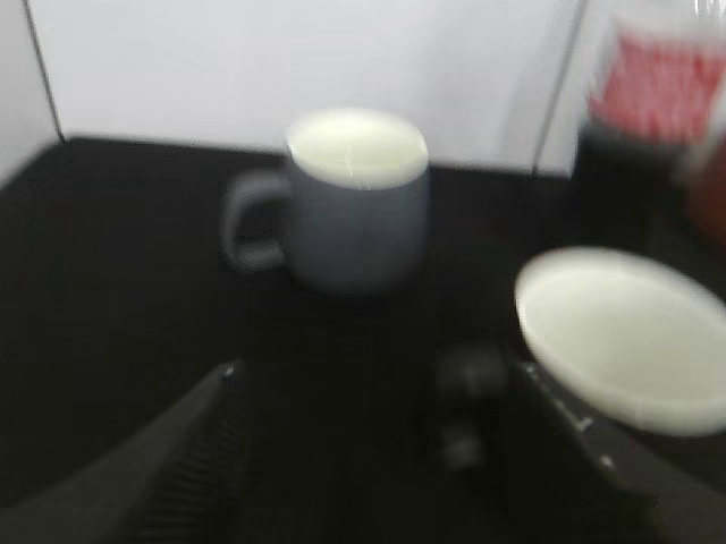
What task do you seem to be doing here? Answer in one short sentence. I may be moving my gripper among items on a dark surface, but no specific task is clear.
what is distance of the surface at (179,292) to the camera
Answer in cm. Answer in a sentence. The distance between the lens and the surface at (179,292) is 30.5 cm.
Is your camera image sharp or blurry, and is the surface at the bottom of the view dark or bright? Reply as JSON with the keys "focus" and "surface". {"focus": "blurry", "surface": "dark"}
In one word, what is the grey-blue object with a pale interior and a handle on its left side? Mug
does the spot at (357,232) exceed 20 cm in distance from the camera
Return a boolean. True
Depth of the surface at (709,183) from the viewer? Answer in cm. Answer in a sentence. Seen from the camera, the surface at (709,183) lies at a depth of 38.7 cm.
